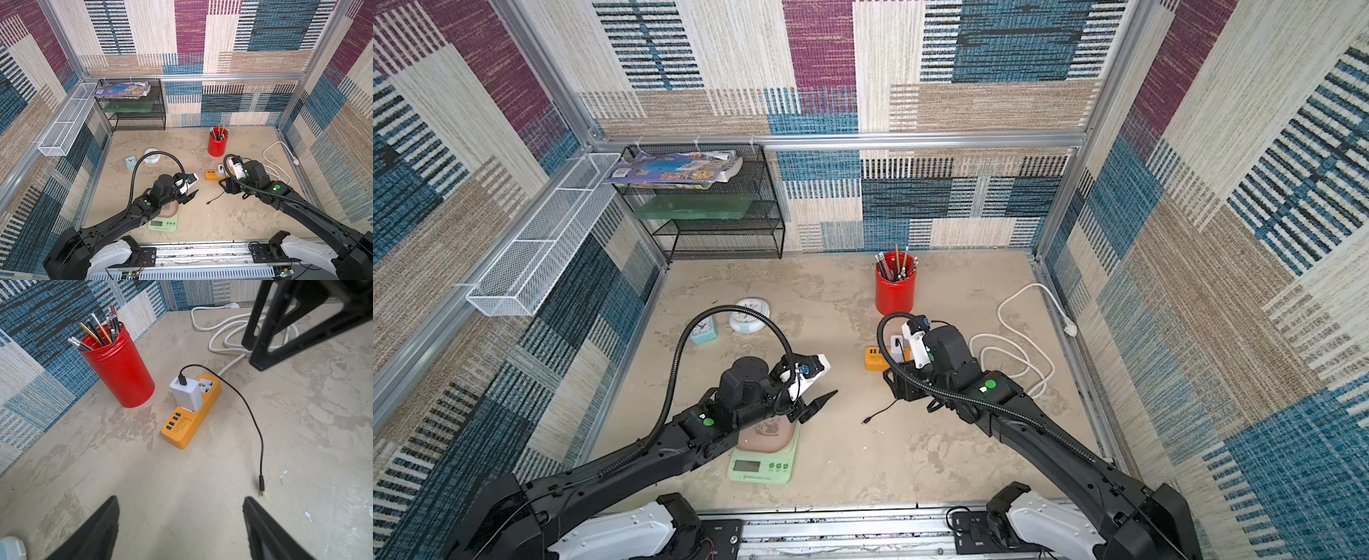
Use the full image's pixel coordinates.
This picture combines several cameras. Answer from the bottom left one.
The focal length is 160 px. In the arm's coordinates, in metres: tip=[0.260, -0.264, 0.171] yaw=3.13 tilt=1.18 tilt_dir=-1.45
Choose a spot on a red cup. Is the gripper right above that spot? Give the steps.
Red cup: pixel (116, 369)
Spot straight below the gripper: (217, 532)
Error right in the picture ~ -0.155 m
Error up in the picture ~ 0.252 m
Picture right, in the arm's axes = (cos(yaw), sin(yaw)) = (cos(3.13), sin(3.13)) = (-1.000, 0.012)
Picture up, in the arm's axes = (-sin(yaw), cos(yaw)) = (-0.012, -1.000)
Move = error right * picture right + error up * picture up = -0.155 * (-1.000, 0.012) + 0.252 * (-0.012, -1.000) = (0.152, -0.254) m
Goal = tip + move = (0.260, -0.264) + (0.152, -0.254) = (0.412, -0.518) m
Length of the move = sqrt(0.152**2 + (-0.254)**2) = 0.296 m
Lined up (within 0.02 m)? 0.296 >= 0.02, so no
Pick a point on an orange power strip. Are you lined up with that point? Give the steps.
Orange power strip: pixel (184, 430)
Spot straight below the gripper: (217, 532)
Error right in the picture ~ -0.036 m
Error up in the picture ~ 0.139 m
Picture right, in the arm's axes = (cos(yaw), sin(yaw)) = (cos(3.13), sin(3.13)) = (-1.000, 0.012)
Picture up, in the arm's axes = (-sin(yaw), cos(yaw)) = (-0.012, -1.000)
Move = error right * picture right + error up * picture up = -0.036 * (-1.000, 0.012) + 0.139 * (-0.012, -1.000) = (0.034, -0.139) m
Goal = tip + move = (0.260, -0.264) + (0.034, -0.139) = (0.294, -0.403) m
Length of the move = sqrt(0.034**2 + (-0.139)**2) = 0.143 m
Lined up (within 0.02 m)? 0.143 >= 0.02, so no
